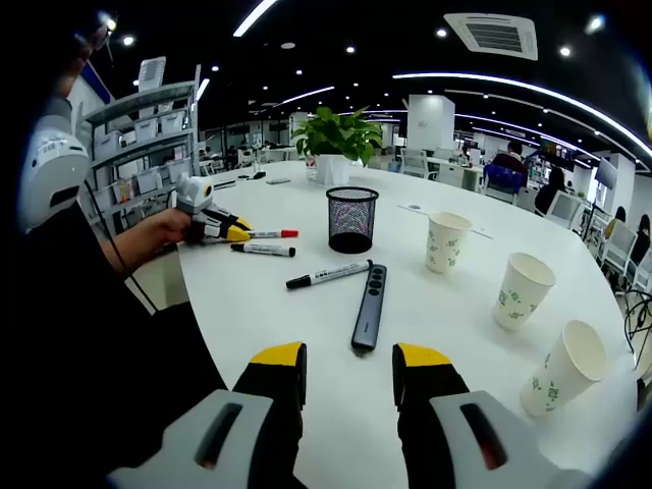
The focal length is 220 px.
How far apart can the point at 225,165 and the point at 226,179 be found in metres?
2.754

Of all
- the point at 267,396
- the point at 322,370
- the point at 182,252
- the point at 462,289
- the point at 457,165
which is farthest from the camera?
the point at 457,165

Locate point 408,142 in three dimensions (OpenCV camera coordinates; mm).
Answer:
(1685, -2759, 4873)

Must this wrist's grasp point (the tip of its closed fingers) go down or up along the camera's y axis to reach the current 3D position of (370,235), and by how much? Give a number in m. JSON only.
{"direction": "up", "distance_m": 0.078}

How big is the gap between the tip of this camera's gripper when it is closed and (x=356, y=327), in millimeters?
88

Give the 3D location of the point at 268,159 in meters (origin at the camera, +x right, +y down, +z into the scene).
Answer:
(-2.202, -2.662, 5.718)

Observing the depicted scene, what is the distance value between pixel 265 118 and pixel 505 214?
660.5 cm

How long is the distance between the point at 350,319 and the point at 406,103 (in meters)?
6.272

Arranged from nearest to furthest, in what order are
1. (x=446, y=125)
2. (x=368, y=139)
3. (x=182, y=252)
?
(x=182, y=252)
(x=368, y=139)
(x=446, y=125)

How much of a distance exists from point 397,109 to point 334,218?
20.868 ft

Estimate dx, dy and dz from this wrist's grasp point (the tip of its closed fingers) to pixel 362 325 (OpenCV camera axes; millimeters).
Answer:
(9, 24, 86)

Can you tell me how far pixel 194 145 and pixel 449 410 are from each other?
2546 mm

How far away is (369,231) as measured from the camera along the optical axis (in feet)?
1.209

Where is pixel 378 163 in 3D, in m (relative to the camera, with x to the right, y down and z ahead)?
(0.840, -2.005, 4.713)

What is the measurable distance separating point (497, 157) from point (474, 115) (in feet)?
14.363

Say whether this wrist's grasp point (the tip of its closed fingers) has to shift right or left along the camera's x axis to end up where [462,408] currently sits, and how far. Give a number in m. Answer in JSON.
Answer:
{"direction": "right", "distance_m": 0.030}

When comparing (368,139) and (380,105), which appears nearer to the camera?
(368,139)

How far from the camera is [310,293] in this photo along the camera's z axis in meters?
0.277

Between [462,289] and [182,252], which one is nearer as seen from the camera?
[462,289]

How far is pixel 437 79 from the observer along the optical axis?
3.400m

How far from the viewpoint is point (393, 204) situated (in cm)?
64.0

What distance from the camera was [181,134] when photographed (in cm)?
166.7

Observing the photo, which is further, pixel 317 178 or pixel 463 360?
pixel 317 178

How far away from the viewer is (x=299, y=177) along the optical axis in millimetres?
1026

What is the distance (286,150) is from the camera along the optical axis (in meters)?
5.146

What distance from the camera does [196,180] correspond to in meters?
0.340

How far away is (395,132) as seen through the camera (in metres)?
5.384
